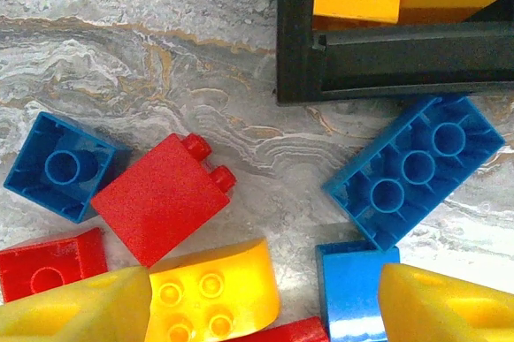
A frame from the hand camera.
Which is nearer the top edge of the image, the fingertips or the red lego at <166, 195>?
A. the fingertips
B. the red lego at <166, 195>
B
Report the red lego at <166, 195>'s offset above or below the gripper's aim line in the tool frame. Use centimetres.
up: 0.7 cm
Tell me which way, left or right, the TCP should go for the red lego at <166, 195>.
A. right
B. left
B
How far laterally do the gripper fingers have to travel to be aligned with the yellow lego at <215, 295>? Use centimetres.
left: 1.8 cm
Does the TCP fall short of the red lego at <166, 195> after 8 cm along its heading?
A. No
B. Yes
A
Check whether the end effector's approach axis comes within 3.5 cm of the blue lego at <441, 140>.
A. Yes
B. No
B
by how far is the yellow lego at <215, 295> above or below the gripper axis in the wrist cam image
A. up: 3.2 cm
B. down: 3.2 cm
B
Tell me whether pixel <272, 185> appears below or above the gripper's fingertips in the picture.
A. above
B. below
A
